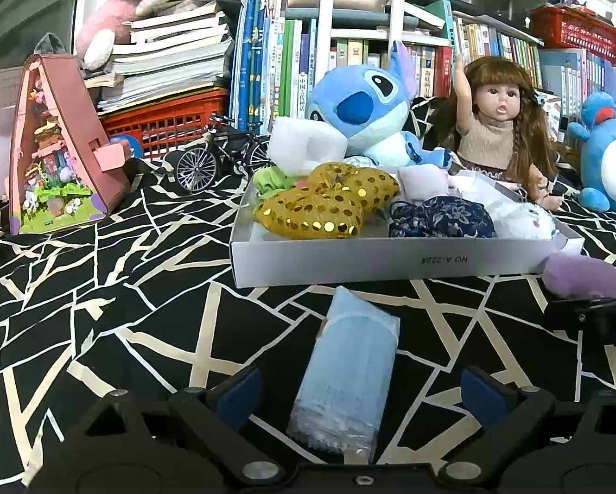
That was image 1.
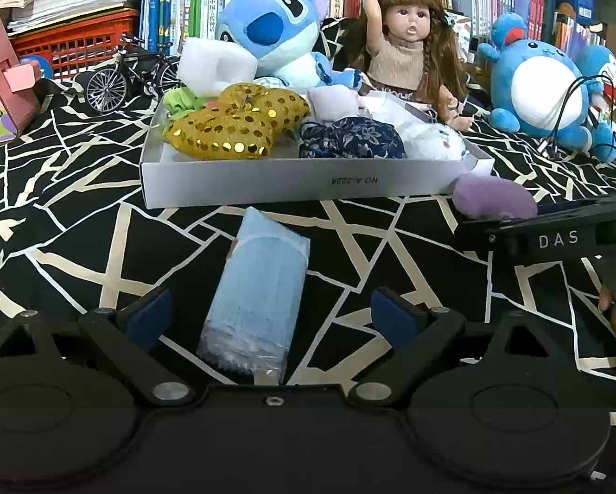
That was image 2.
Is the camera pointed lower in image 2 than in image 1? Yes.
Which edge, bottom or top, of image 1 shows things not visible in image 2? Top.
